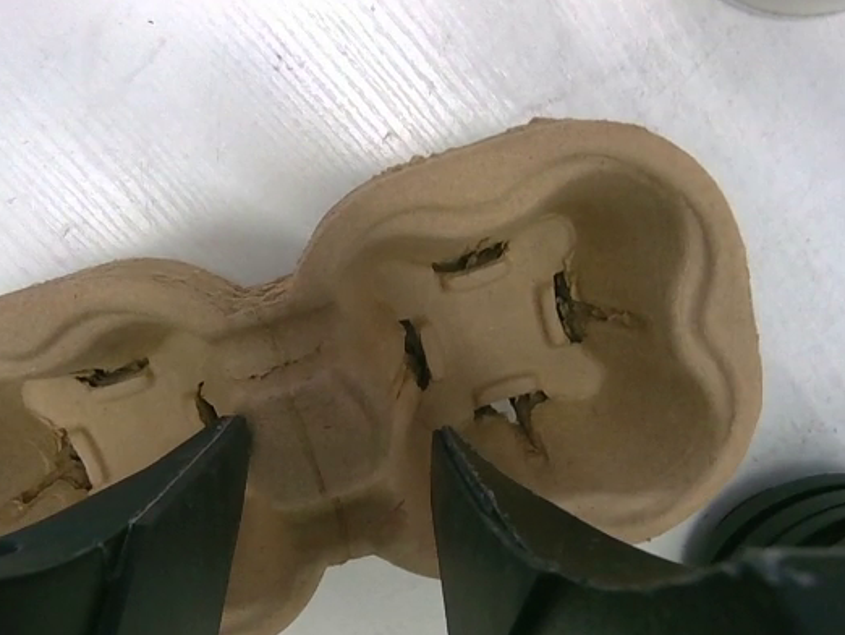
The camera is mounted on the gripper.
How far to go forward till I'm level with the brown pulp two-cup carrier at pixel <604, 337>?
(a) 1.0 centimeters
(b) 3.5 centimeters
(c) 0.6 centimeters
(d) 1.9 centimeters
b
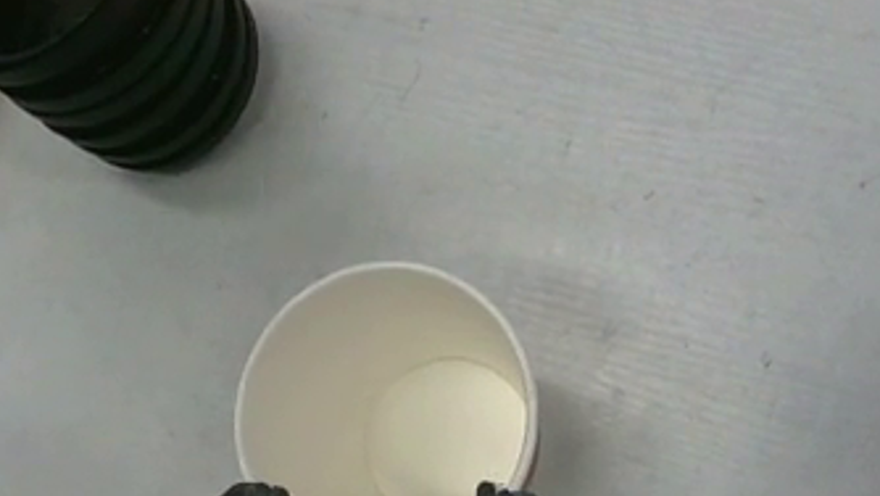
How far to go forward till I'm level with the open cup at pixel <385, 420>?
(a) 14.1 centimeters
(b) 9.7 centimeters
a
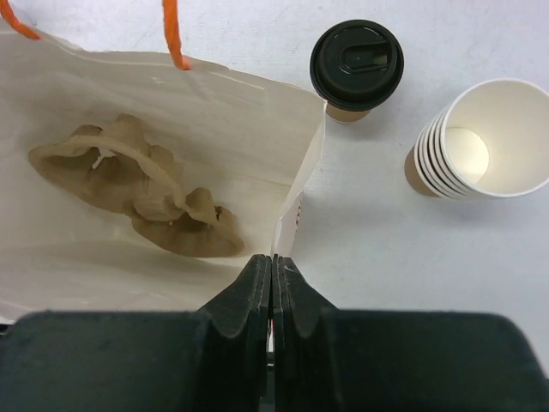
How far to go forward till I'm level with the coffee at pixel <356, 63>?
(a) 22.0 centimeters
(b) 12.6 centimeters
a
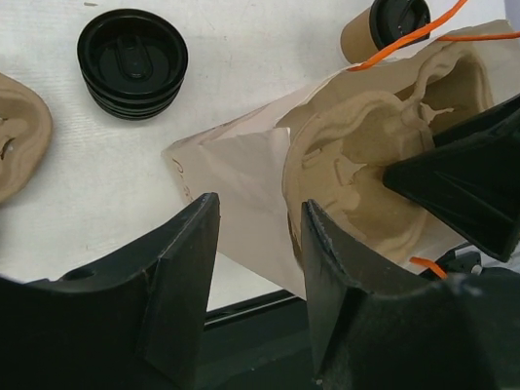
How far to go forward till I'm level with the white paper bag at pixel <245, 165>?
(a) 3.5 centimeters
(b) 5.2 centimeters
b
